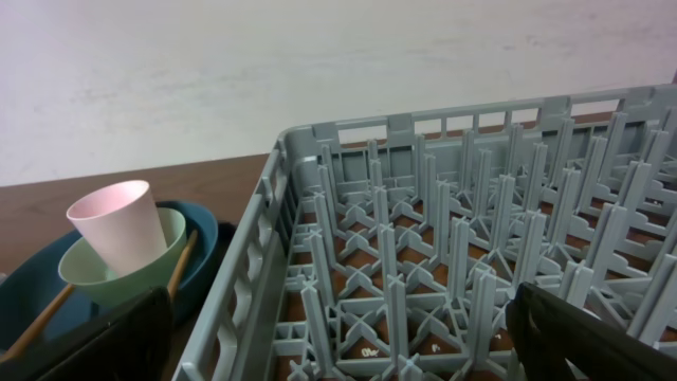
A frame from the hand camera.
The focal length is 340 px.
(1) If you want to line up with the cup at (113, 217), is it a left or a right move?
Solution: left
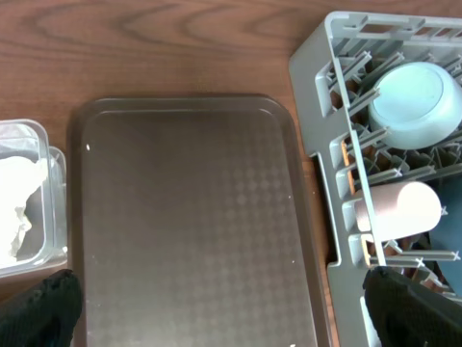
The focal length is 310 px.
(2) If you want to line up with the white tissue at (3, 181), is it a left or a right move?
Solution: left
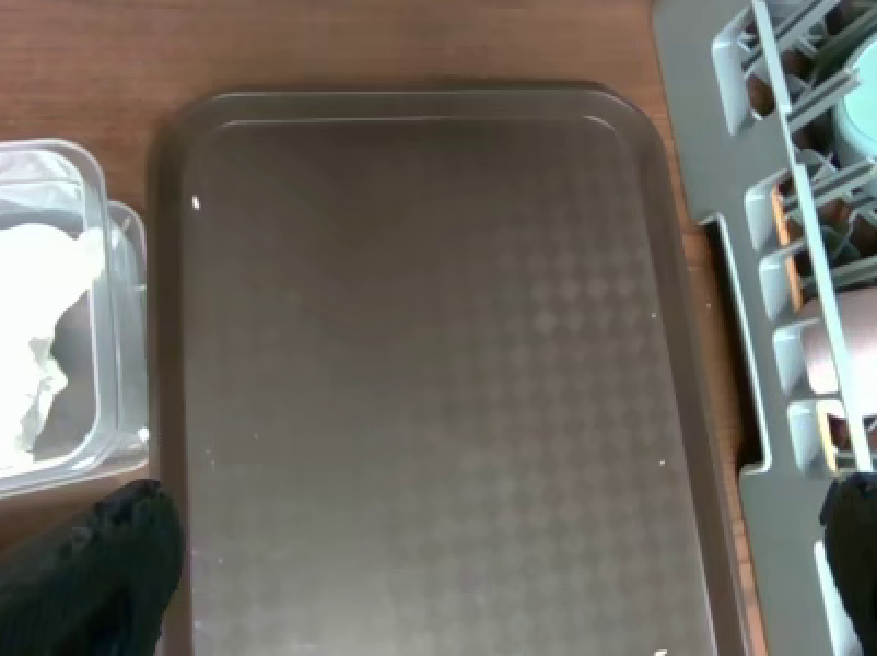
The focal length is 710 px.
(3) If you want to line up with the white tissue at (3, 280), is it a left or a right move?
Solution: left
